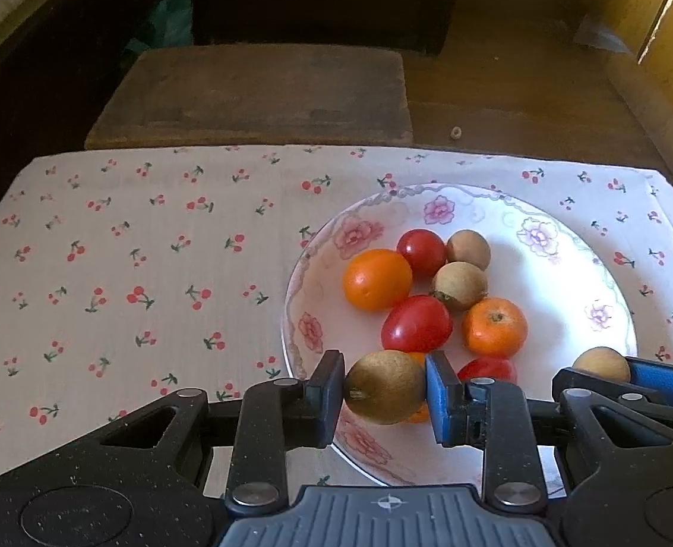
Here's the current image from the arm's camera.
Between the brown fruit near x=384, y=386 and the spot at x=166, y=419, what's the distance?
About 7.1 cm apart.

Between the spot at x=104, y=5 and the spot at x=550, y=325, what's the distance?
About 63.4 cm apart.

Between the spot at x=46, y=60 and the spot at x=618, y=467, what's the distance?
About 54.9 cm apart.

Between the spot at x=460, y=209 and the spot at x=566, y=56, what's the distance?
About 102.4 cm apart.

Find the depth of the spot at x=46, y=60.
37.0 cm, roughly.

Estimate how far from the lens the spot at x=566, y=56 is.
Depth: 96.4 cm.

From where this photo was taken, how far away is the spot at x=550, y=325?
The spot at x=550, y=325 sits about 23.5 cm away.

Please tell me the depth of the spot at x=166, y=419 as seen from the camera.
The camera is 9.0 cm from the spot at x=166, y=419.

